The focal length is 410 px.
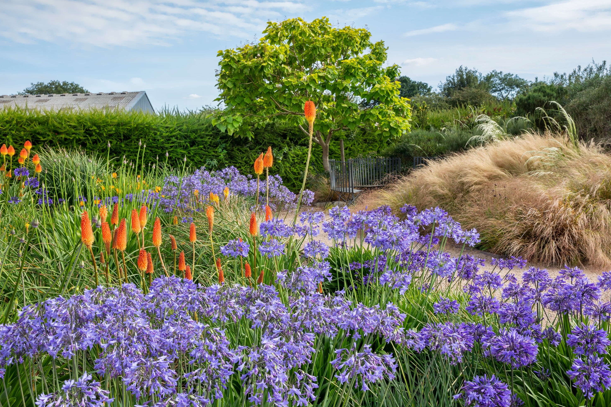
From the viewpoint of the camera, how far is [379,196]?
28.6 feet

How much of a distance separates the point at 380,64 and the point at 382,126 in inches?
66.4

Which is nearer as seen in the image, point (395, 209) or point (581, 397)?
point (581, 397)

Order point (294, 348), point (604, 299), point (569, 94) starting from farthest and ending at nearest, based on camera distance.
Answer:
point (569, 94)
point (604, 299)
point (294, 348)

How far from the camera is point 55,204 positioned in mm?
4899

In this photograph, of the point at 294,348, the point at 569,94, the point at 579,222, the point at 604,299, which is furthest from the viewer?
the point at 569,94

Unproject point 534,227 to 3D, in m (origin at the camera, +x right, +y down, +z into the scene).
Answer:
(3.16, 0.34, 5.69)

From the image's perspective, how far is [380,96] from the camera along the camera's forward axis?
10257 mm

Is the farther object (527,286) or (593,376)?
(527,286)

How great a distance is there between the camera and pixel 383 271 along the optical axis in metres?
2.70

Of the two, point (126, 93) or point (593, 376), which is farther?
point (126, 93)

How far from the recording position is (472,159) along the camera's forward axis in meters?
7.90

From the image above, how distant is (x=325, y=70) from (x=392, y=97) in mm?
1916

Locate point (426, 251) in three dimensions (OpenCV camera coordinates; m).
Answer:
(0.94, 0.37, 3.16)

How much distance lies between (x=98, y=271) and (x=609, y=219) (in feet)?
20.8

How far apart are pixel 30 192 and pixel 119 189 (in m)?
0.88

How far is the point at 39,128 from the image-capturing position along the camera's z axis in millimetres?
8787

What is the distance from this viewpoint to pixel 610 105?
12.5 m

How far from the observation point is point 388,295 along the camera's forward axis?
2572mm

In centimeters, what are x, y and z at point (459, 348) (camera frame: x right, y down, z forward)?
(58, 54, 153)

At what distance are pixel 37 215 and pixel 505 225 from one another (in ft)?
19.4

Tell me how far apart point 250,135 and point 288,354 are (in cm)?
984

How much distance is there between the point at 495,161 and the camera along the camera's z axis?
321 inches
